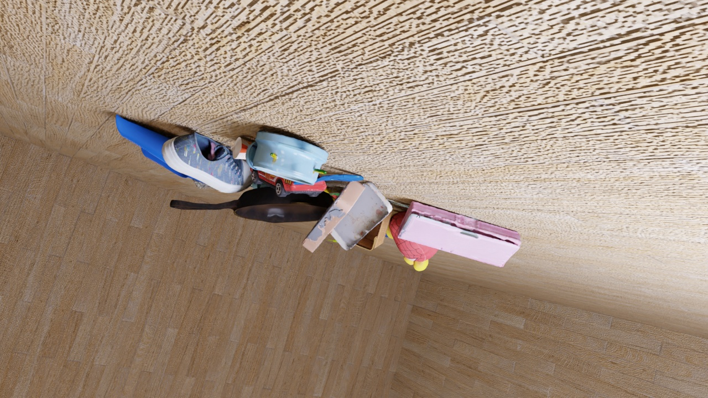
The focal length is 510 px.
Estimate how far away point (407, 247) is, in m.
1.13
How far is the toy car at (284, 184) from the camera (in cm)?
97.6
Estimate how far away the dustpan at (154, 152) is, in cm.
114.2
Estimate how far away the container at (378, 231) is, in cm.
111.2
